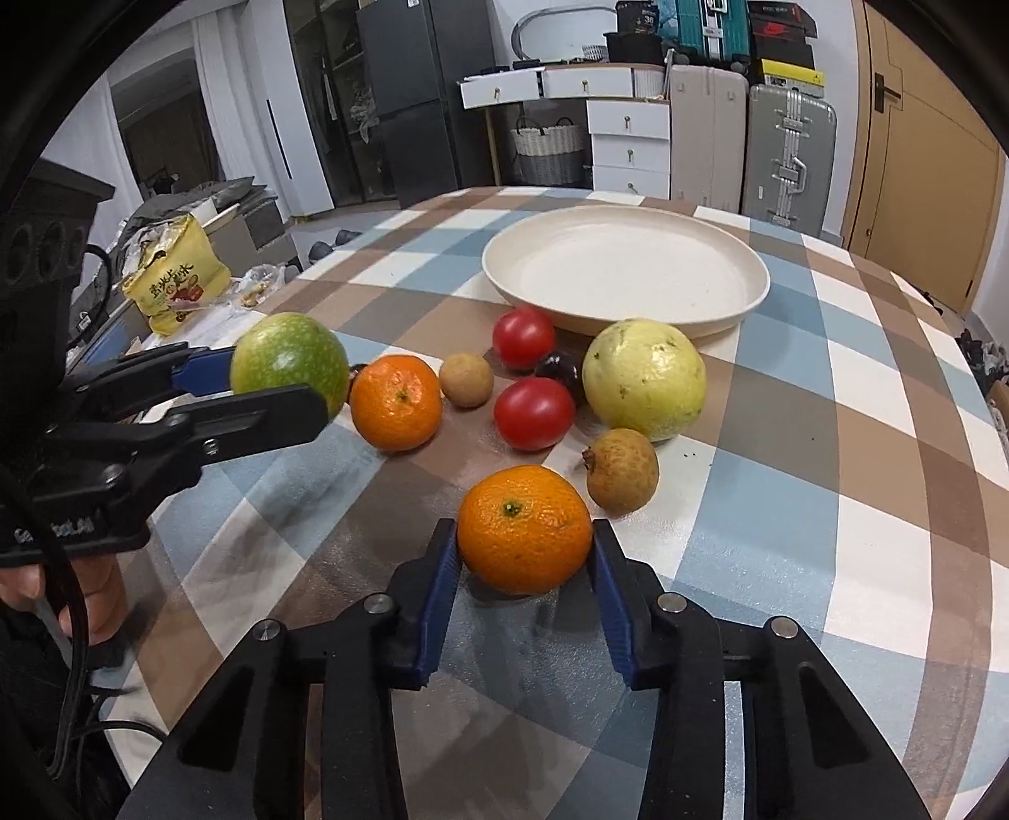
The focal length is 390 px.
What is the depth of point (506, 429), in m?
0.178
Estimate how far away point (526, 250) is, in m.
0.313
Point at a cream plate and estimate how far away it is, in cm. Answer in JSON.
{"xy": [593, 266], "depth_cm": 30.8}
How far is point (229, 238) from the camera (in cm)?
99.0
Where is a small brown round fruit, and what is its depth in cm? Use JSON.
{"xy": [622, 462], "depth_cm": 14.5}
